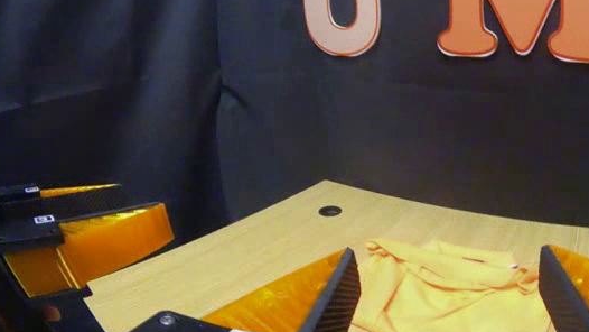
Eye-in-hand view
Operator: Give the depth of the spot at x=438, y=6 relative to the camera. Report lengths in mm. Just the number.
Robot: 512
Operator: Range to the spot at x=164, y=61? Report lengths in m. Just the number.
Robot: 0.909
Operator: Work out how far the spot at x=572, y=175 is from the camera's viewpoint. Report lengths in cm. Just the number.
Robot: 45.9
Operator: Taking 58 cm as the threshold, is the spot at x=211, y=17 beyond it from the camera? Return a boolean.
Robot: True
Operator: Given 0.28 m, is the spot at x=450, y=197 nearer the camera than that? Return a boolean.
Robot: False
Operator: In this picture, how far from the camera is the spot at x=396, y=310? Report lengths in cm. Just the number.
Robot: 43.8
